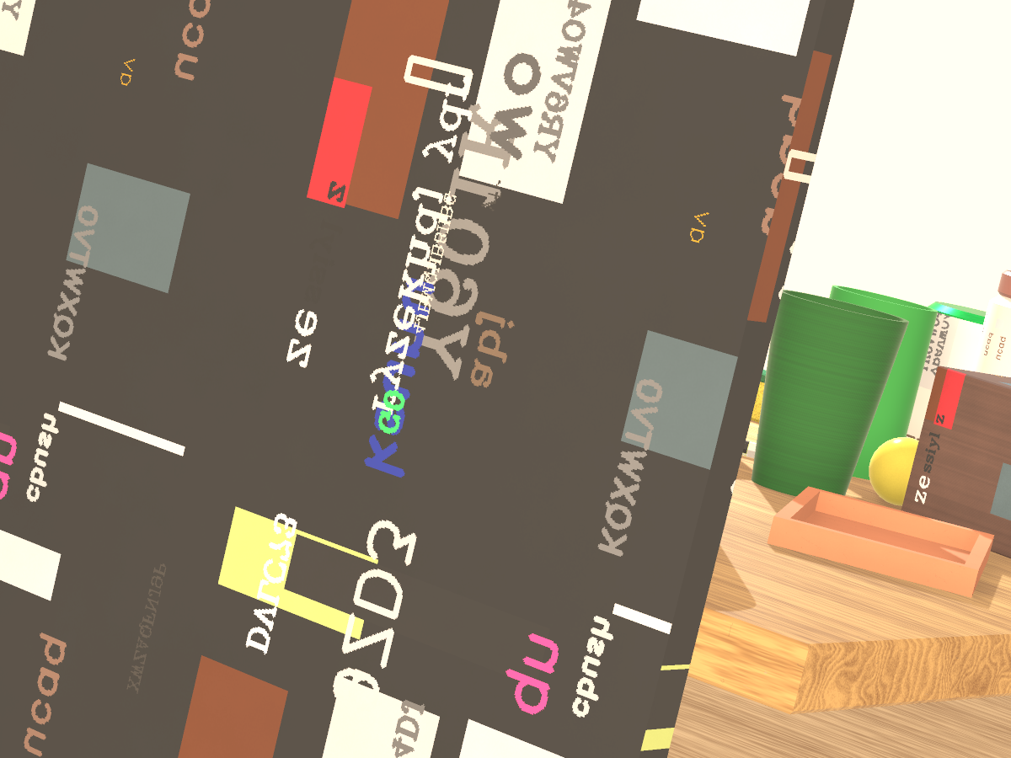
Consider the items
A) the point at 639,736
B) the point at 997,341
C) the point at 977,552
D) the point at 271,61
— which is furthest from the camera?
the point at 997,341

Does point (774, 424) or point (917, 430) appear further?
point (917, 430)

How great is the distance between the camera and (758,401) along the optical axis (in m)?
2.04

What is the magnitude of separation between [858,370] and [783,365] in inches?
1.64

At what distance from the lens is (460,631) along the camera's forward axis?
1.19m

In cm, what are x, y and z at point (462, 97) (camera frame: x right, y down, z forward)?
(-1.7, -11.0, 119.8)

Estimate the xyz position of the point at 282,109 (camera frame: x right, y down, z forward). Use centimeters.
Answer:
(-9.1, -11.0, 125.0)

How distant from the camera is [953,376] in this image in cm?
169.9

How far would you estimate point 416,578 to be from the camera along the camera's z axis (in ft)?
3.94

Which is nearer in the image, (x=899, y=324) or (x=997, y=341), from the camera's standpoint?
(x=899, y=324)

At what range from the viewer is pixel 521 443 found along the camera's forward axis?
46.22 inches

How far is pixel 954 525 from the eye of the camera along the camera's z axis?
1.63 m

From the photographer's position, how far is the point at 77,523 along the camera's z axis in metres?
1.30

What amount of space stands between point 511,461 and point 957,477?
57.0 cm

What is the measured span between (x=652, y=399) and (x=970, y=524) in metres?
0.58

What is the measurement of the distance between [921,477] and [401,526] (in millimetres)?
573

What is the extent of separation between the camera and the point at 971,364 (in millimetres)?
1911

